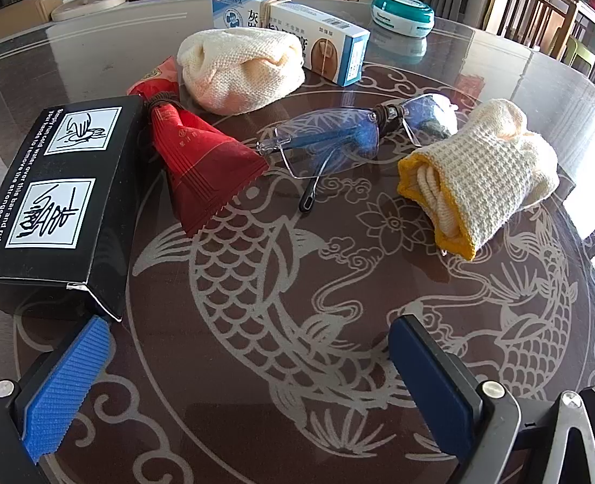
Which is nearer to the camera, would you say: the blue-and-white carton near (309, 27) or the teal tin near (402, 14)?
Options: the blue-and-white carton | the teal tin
the blue-and-white carton
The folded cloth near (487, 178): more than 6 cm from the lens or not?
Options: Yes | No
Yes
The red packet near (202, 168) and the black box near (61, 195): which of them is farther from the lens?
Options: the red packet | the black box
the red packet
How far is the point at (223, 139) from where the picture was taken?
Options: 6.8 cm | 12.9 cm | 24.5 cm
12.9 cm
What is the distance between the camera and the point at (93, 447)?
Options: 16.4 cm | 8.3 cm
8.3 cm
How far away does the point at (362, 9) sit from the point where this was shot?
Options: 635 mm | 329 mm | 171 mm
329 mm
